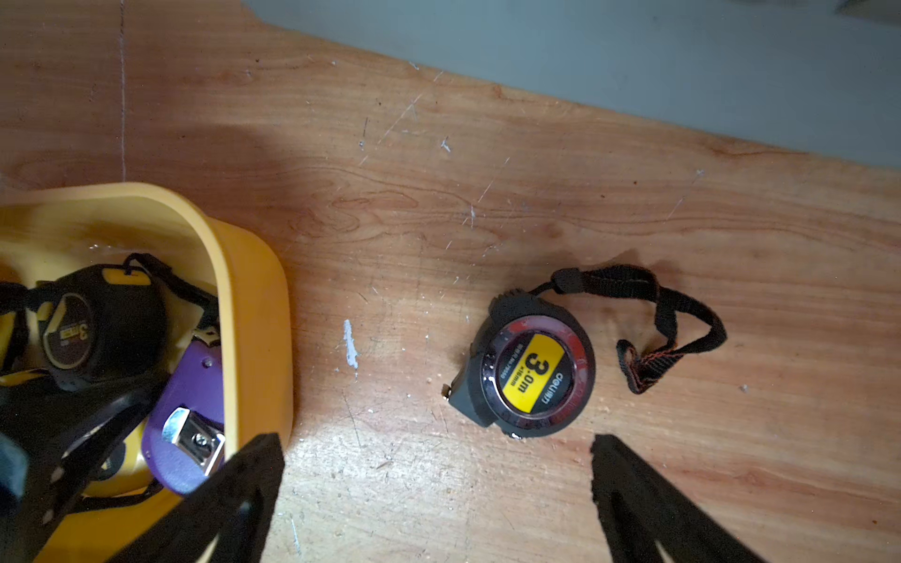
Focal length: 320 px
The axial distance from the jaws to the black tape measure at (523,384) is 48 mm.
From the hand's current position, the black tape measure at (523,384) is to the right.
